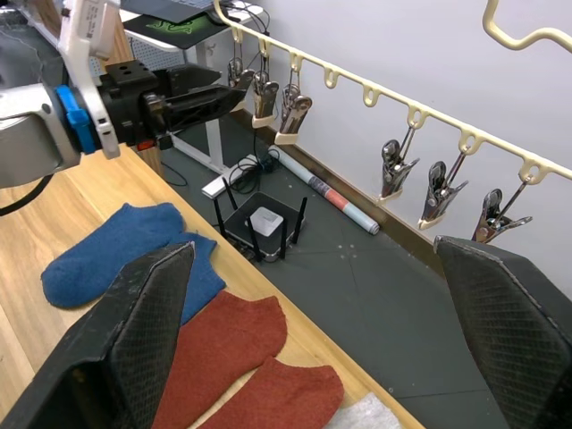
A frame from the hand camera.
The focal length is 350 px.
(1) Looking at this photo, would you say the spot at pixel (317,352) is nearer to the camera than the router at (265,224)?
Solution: yes
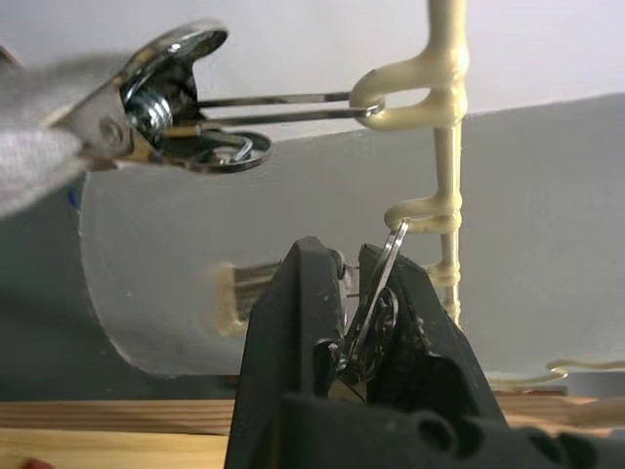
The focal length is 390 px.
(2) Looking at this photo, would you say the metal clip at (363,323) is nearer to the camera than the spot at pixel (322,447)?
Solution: no
